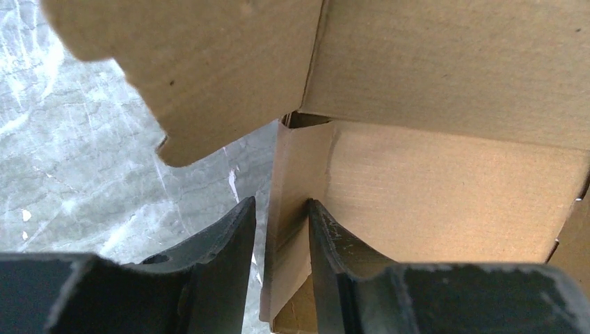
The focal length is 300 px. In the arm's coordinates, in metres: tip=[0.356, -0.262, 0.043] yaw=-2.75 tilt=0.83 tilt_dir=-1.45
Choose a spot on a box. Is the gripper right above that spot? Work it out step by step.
Box: pixel (433, 140)
Spot straight below the gripper: (281, 204)
Gap right in the picture ≈ 0.085 m
Gap up in the picture ≈ 0.032 m
Picture right, in the arm's axes = (cos(yaw), sin(yaw)) = (cos(-2.75), sin(-2.75)) = (-0.924, -0.382)
Picture up, in the arm's axes = (-sin(yaw), cos(yaw)) = (0.382, -0.924)
Move = gap right · picture right + gap up · picture up = 0.085 · (-0.924, -0.382) + 0.032 · (0.382, -0.924) = (-0.066, -0.062) m
New position = tip + move = (0.356, -0.262) + (-0.066, -0.062) = (0.290, -0.324) m
Length of the move = √((-0.066)² + (-0.062)²) = 0.091 m
Lined up (within 0.02 m)? 0.091 ≥ 0.02, so no
